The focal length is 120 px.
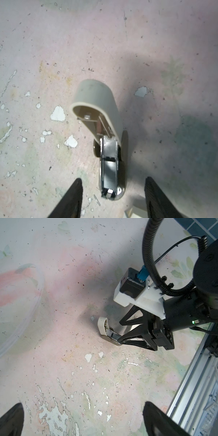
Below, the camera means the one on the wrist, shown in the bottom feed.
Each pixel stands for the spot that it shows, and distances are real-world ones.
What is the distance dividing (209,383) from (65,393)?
0.43 m

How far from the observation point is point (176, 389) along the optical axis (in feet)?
1.26

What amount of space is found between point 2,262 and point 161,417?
426mm

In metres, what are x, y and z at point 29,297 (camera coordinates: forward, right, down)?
(0.285, -0.206, -0.071)

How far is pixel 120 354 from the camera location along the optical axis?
1.127 feet

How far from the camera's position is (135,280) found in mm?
201

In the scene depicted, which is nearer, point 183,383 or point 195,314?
point 195,314

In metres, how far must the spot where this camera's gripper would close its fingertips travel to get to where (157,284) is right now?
0.18

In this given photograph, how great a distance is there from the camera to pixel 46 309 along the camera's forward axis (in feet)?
0.97

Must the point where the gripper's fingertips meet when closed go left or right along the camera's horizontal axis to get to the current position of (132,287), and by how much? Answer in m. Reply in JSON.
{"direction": "right", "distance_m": 0.054}

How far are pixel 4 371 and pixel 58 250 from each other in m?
0.34

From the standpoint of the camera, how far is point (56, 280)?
0.33 meters

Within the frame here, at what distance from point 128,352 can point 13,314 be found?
0.31 metres

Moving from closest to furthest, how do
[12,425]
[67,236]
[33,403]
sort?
[12,425] < [33,403] < [67,236]

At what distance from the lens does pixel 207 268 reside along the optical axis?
0.15m

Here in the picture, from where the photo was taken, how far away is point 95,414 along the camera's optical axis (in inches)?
10.97

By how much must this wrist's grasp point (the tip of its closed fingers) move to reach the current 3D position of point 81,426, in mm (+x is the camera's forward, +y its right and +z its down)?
(172, -41, 156)

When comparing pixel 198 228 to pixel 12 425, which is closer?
pixel 12 425

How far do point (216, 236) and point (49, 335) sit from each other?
0.73 meters

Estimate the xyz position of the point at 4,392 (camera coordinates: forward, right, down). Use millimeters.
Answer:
(214, -223, 132)

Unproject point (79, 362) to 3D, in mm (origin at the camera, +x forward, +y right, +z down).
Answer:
(295, -75, 84)

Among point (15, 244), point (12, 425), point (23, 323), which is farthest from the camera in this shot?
point (15, 244)

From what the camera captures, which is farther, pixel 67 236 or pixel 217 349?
pixel 217 349

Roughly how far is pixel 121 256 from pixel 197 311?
0.31 m

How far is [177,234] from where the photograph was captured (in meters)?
0.56

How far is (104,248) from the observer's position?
1.369 ft

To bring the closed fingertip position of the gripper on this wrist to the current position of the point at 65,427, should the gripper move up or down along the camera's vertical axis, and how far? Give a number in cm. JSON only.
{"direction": "down", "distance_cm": 15.3}
